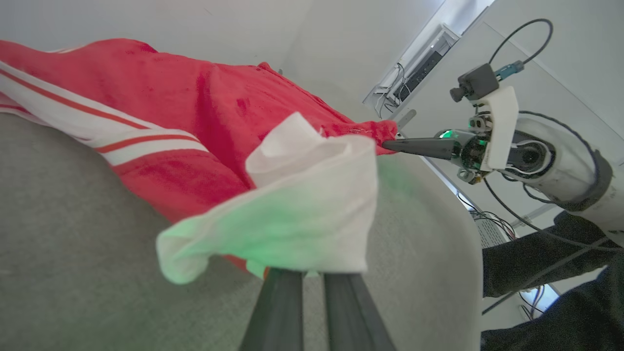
I'd like the distance from the camera to the spot at pixel [97, 280].
11.9 cm

I'd like the distance from the camera to the spot at pixel [198, 295].
13.6 cm

I'd like the distance from the camera to the spot at pixel [189, 288].
13.6 cm

